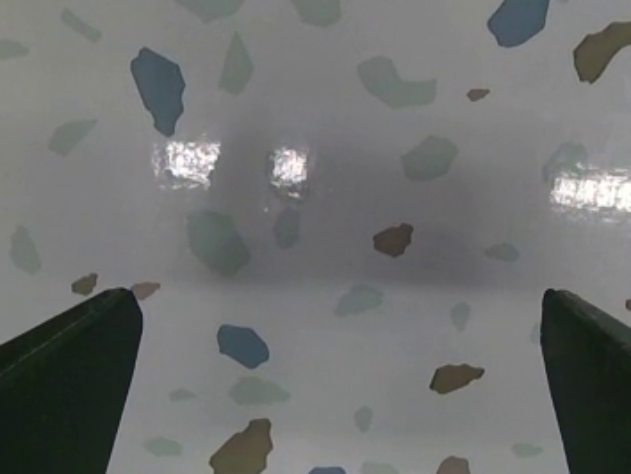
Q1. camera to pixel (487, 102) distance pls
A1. Approximately 16.4 centimeters.

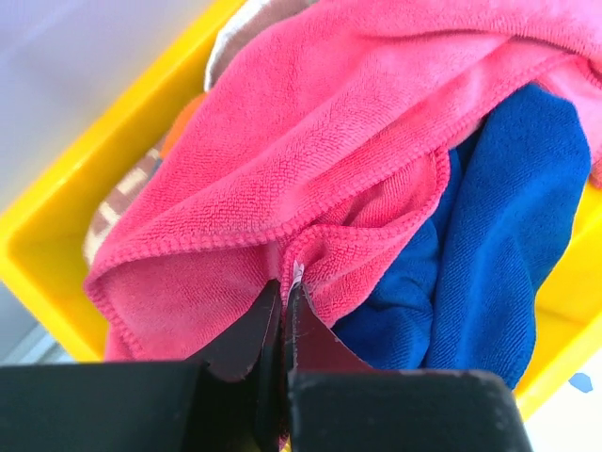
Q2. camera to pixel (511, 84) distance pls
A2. Approximately 16.6 centimeters.

